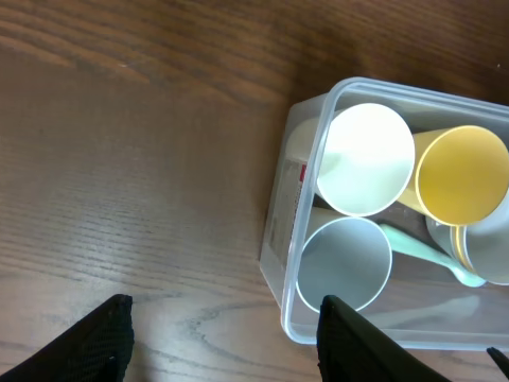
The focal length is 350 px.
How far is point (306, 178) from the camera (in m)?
0.226
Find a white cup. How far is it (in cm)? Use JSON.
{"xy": [346, 263], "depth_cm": 28.7}
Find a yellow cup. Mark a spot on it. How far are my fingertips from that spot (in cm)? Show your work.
Where the fingertips would meet: pixel (217, 313), depth ≈ 9.5 cm
Yellow cup: pixel (458, 185), depth ≈ 27.3 cm
Forward = object depth - fingertip depth = 27.3 - 9.5 = 17.8 cm
Right of the fingertips ≈ 19.1 cm
Down from the fingertips ≈ -3.9 cm
Straight-line distance = √(forward² + right² + down²) = √(17.8² + 19.1² + (-3.9)²) = 26.4 cm
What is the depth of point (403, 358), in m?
0.062
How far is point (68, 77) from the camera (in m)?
0.274
